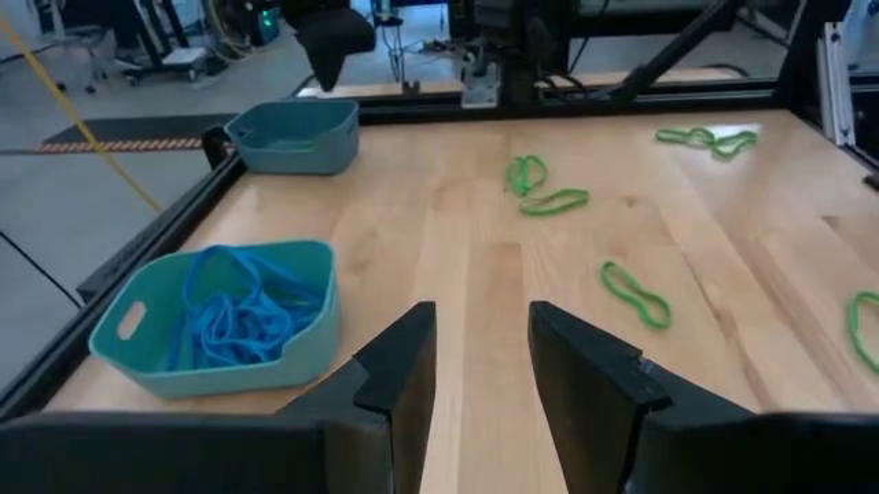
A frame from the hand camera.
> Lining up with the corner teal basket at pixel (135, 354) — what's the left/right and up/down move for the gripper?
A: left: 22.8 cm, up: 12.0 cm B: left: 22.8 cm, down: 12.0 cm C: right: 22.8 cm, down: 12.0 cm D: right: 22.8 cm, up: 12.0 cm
B: left: 22.8 cm, down: 12.0 cm
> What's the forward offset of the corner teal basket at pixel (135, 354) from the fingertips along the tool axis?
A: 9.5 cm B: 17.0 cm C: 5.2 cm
B: 17.0 cm
